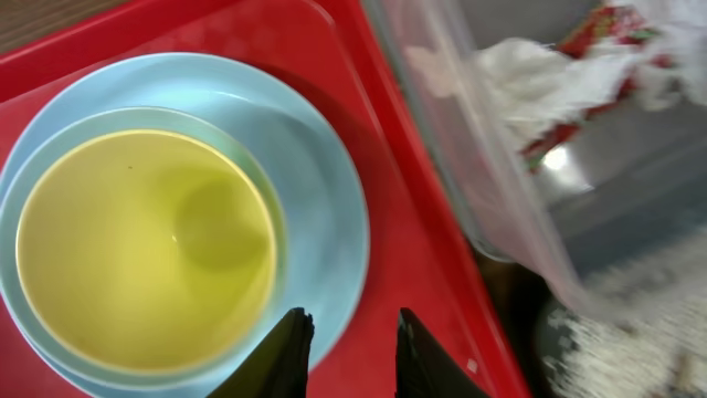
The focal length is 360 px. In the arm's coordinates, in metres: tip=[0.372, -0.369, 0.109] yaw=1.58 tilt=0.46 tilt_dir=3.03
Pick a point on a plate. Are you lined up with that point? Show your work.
Plate: pixel (202, 84)
Spot straight below the gripper: (341, 264)
Gap right in the picture ≈ -0.073 m
Gap up in the picture ≈ 0.093 m
Picture right, in the arm's axes = (cos(yaw), sin(yaw)) = (cos(1.58), sin(1.58)) = (-0.009, 1.000)
Picture up, in the arm's axes = (-sin(yaw), cos(yaw)) = (-1.000, -0.009)
Move = gap right × picture right + gap up × picture up = -0.073 × (-0.009, 1.000) + 0.093 × (-1.000, -0.009) = (-0.092, -0.074) m
Target = tip + move = (0.372, -0.369) + (-0.092, -0.074) = (0.280, -0.443) m
Length of the move = √((-0.092)² + (-0.074)²) = 0.118 m
Lined up (within 0.02 m)? 0.118 ≥ 0.02, so no
